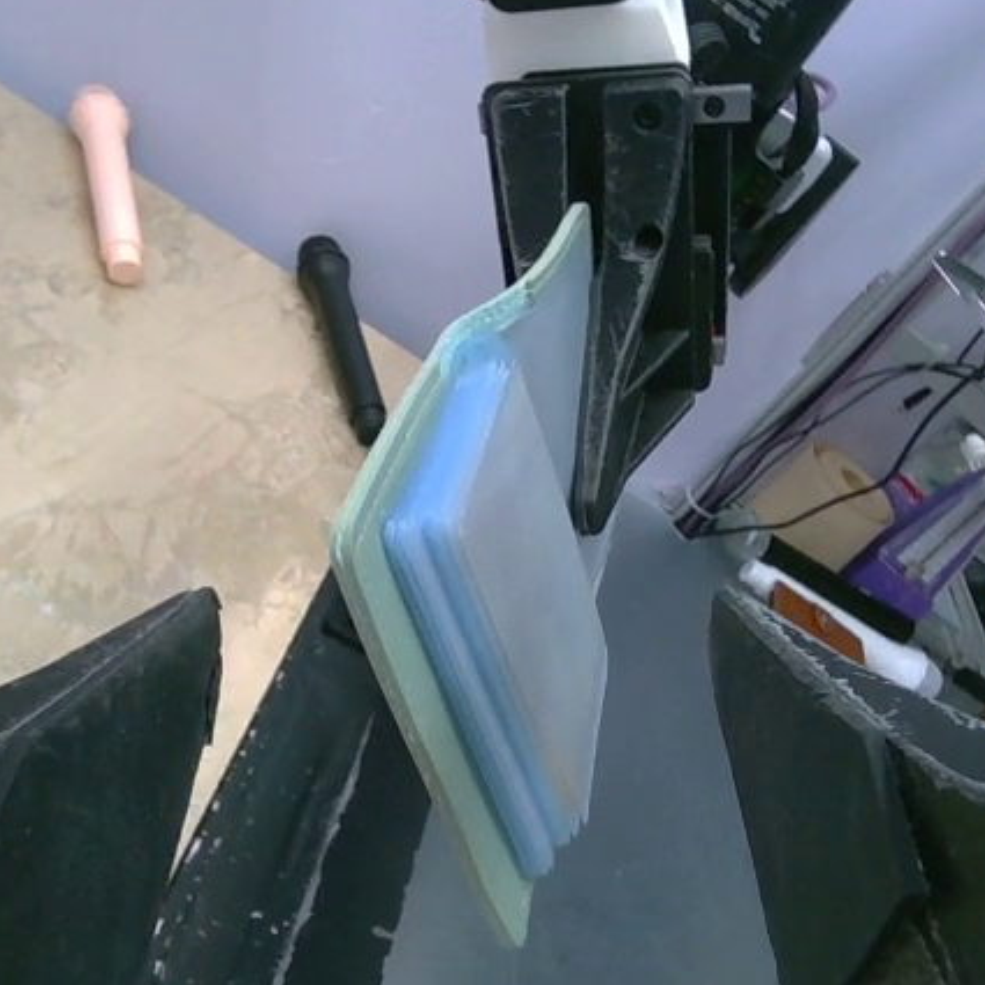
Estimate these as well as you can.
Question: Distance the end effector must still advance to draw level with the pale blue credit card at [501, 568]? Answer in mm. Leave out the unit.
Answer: 13

